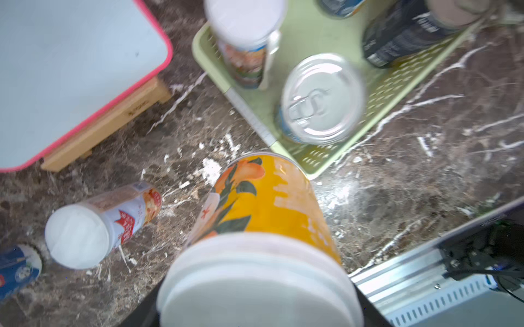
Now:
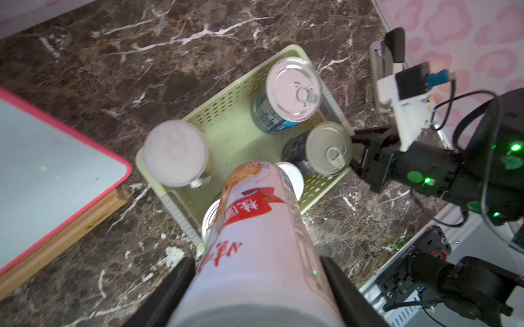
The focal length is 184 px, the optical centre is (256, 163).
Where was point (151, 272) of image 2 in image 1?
[188, 180]
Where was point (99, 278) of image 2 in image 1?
[141, 176]
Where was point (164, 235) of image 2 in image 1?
[202, 146]
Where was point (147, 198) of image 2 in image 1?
[187, 102]
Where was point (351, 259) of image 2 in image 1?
[411, 213]
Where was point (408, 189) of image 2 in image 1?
[518, 140]
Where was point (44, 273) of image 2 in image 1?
[95, 162]
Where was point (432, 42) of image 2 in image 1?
out of view
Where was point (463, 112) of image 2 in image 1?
out of view
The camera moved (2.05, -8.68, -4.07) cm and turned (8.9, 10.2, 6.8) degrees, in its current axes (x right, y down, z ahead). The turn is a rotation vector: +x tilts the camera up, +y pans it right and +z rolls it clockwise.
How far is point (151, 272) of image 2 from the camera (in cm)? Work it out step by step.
In image 1: (188, 180)
Lens distortion: small, but non-square pixels can throw off triangulation
Depth by eye: about 31.6 cm
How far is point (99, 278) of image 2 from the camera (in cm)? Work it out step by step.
In image 1: (141, 176)
Lens distortion: small, but non-square pixels can throw off triangulation
Depth by eye: about 30.1 cm
